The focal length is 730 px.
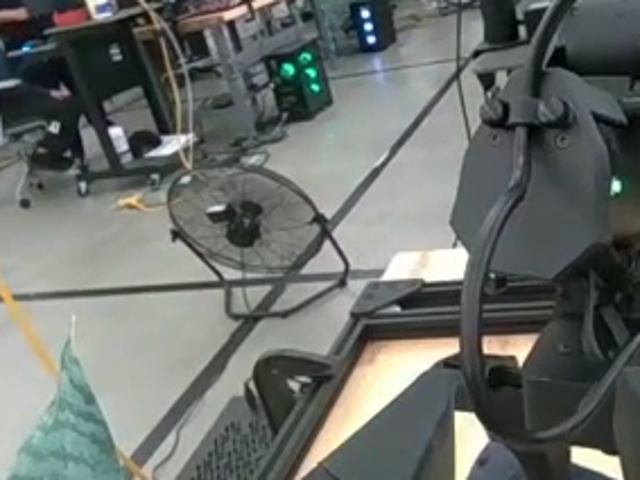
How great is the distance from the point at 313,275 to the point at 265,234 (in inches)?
13.59

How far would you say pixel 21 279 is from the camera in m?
3.747

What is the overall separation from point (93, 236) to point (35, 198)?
1.144 m

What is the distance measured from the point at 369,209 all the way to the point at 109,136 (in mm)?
1925

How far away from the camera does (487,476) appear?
415 millimetres

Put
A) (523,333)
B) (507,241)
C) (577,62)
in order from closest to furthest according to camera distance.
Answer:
(507,241)
(577,62)
(523,333)

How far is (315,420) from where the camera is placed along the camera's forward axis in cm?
58.8

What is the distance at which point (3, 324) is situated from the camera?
10.787 feet

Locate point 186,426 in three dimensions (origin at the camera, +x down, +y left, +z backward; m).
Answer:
(0.551, 0.379, -2.243)

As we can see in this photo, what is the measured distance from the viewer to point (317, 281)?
9.532 ft

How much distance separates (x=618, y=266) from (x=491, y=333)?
0.352 m

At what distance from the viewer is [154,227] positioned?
3939mm

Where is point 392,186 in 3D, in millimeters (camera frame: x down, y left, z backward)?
(-257, -363, -3583)

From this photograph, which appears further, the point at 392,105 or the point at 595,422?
the point at 392,105

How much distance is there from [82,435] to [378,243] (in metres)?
2.782

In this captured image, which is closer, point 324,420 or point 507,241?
point 507,241

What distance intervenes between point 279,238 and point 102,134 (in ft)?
7.412

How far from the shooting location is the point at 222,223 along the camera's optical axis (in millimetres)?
2722

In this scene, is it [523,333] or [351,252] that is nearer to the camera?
[523,333]

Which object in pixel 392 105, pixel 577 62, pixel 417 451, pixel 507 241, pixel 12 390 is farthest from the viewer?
pixel 392 105

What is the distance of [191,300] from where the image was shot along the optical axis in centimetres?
304.9

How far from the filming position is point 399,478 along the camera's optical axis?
0.231ft

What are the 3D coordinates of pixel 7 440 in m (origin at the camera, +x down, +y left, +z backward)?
(0.619, 0.938, -2.433)
